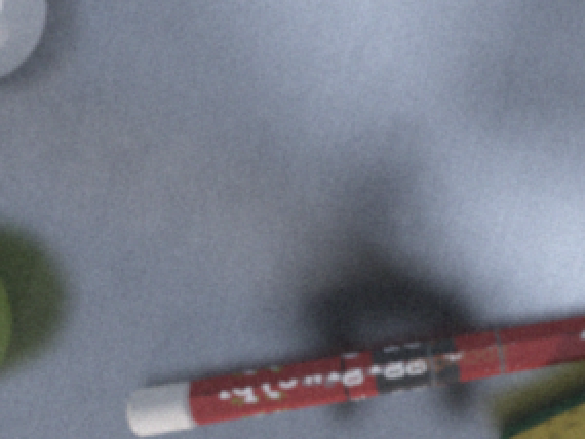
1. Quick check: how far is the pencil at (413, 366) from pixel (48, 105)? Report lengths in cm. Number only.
9.5
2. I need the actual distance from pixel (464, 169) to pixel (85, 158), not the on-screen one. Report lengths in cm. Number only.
8.2
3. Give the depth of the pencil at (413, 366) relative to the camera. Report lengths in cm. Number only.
16.6
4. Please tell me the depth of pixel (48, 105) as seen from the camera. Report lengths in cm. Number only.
18.2
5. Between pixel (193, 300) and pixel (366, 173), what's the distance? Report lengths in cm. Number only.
4.7
